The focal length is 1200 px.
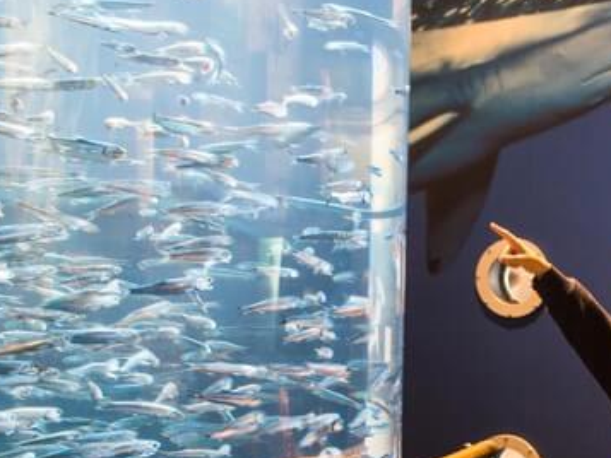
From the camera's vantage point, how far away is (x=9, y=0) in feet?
7.01

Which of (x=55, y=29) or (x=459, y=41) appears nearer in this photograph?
(x=55, y=29)

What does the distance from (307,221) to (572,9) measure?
354 cm

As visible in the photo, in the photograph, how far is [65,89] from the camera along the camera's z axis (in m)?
2.14

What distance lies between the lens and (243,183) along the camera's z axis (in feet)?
7.41

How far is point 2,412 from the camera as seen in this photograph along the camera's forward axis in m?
2.11

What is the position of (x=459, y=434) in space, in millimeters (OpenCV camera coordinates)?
(761, 1020, 5832)

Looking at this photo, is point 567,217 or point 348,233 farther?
point 567,217

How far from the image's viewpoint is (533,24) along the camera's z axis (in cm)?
568

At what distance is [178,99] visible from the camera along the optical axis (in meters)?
2.20

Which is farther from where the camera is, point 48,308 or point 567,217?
point 567,217

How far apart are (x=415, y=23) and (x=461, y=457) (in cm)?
404

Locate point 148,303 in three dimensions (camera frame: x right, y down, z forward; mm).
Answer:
(-276, 135, 2172)

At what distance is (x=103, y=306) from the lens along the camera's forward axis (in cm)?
215

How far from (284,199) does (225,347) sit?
1.01ft

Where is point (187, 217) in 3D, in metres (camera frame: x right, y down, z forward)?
(-0.21, -0.02, 2.21)

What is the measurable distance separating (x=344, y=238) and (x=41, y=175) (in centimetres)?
61

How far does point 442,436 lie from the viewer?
5945mm

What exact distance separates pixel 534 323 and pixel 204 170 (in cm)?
359

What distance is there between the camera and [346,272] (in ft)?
7.96

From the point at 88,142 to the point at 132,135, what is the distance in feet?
0.25
